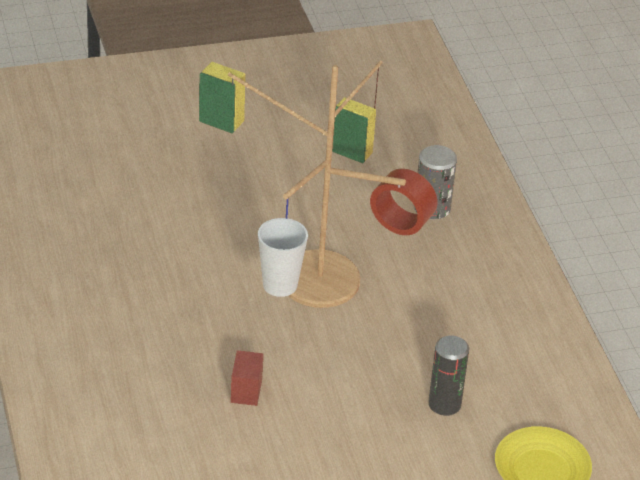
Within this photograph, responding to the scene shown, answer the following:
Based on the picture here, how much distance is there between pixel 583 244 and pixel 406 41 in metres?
0.80

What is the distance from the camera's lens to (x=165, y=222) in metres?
3.59

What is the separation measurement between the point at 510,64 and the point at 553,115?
8.52 inches

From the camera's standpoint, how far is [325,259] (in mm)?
3516

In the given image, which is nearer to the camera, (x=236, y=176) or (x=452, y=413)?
(x=452, y=413)

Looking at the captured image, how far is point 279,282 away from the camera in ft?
10.63

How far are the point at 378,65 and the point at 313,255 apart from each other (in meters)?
0.36

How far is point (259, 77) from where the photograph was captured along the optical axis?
3.91 metres

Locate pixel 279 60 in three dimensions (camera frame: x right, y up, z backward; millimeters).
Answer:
(-78, 345, -3958)

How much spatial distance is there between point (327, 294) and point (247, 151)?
414mm

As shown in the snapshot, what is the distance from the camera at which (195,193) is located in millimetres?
3650

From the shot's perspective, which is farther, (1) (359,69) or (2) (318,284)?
(1) (359,69)

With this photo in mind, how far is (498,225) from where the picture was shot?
362.9 centimetres

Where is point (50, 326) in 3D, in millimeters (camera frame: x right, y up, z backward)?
(-441, -142, -3378)

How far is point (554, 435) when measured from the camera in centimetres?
323.1

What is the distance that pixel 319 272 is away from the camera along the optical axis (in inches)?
136.83
